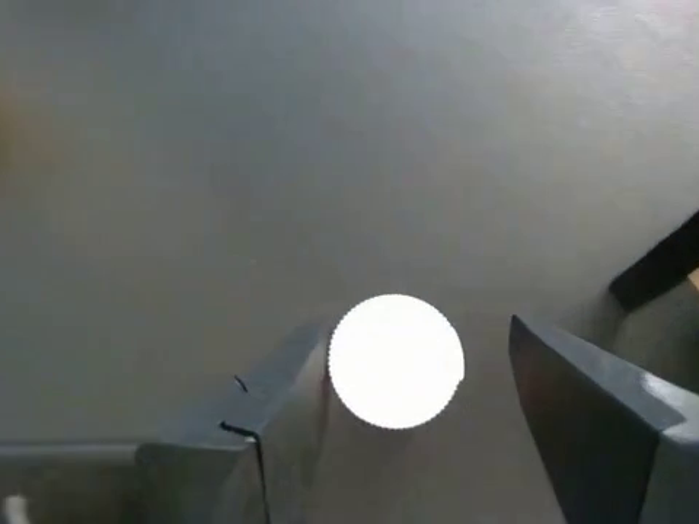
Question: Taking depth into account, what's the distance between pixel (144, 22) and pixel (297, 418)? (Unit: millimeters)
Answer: 221

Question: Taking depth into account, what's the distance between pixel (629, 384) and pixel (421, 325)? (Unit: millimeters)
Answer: 40

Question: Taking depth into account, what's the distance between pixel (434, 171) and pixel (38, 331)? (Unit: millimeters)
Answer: 154

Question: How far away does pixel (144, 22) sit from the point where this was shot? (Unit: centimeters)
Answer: 22.7

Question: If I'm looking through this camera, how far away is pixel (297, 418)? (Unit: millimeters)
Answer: 77

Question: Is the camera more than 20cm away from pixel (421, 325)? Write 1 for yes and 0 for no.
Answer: 0

